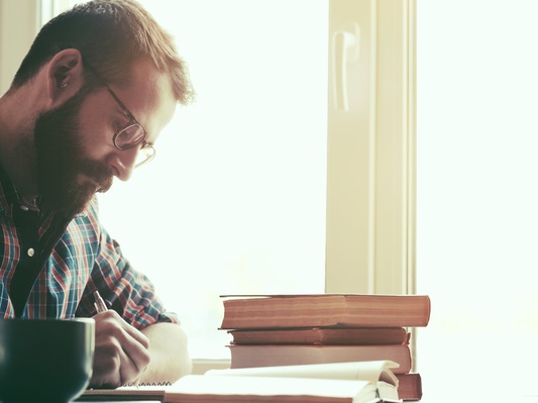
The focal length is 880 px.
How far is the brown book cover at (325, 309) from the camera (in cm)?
120.4
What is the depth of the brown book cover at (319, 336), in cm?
121.4
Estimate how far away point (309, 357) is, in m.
1.20
